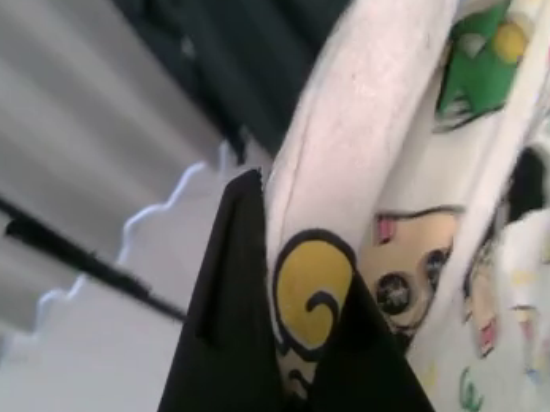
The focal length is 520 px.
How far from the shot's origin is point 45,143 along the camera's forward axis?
4.124 feet

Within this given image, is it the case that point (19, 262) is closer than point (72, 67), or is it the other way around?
point (72, 67)

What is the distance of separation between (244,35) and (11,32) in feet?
2.118

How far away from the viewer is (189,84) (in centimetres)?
83.3

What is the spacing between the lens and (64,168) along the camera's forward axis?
133.3 cm

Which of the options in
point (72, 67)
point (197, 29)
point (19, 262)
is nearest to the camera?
point (197, 29)

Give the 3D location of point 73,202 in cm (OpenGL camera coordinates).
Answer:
(-56.9, 1.0, -140.3)

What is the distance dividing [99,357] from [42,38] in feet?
2.826

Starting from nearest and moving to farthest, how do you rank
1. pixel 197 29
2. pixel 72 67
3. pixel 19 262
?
pixel 197 29
pixel 72 67
pixel 19 262

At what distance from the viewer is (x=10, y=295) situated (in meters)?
1.468

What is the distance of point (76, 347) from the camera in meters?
1.451

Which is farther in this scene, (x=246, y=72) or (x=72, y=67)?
(x=72, y=67)

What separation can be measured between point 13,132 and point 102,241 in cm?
44.5

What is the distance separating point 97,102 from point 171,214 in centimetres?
43.1

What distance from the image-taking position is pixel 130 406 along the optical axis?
4.229 ft

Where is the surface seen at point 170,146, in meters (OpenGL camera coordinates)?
(-0.305, 0.171, -1.471)

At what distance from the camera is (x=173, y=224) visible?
5.010 feet

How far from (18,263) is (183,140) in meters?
0.597

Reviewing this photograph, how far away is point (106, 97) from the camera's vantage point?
126.9 centimetres

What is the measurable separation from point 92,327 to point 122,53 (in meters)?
0.791

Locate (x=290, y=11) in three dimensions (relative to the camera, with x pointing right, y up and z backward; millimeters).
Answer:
(19, 246, -655)

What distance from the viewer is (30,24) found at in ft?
3.500

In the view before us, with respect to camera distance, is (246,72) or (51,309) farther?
(51,309)
